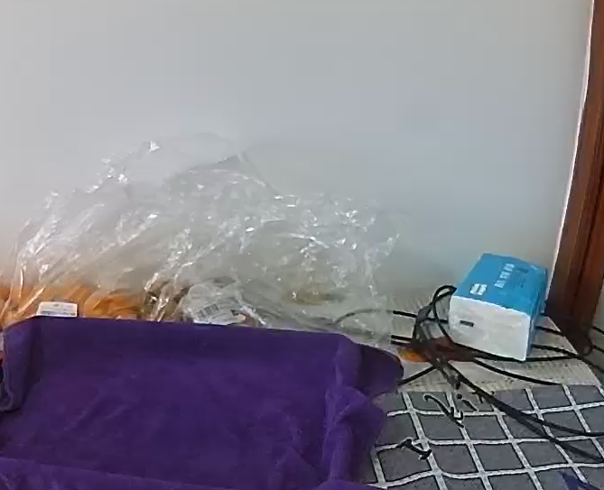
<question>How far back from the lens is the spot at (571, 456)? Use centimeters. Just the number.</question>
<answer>41.0</answer>
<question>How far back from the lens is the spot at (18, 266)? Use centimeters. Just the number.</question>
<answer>58.1</answer>
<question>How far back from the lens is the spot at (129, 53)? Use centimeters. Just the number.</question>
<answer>57.7</answer>
